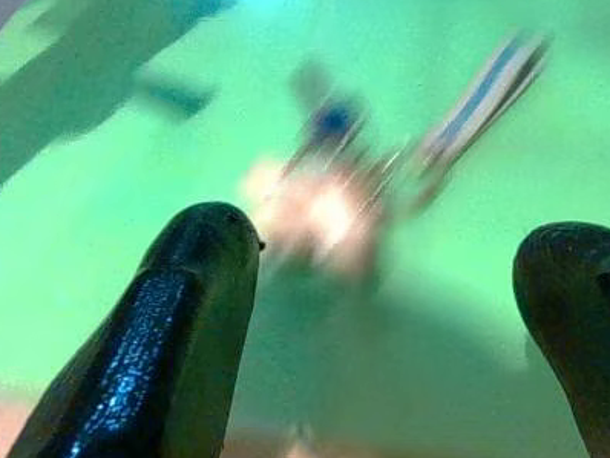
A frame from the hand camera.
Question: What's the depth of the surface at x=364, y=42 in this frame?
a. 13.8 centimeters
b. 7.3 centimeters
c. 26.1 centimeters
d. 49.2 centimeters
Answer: c.

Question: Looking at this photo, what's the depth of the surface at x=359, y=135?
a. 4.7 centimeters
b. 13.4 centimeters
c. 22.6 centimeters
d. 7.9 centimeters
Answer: c.

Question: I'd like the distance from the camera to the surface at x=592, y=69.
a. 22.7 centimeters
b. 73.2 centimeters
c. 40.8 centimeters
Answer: a.

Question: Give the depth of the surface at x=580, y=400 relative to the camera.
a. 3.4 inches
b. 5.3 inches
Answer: a.

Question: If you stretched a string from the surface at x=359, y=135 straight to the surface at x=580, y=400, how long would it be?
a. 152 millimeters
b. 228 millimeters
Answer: a.

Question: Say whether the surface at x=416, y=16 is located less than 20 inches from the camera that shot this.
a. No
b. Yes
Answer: b.

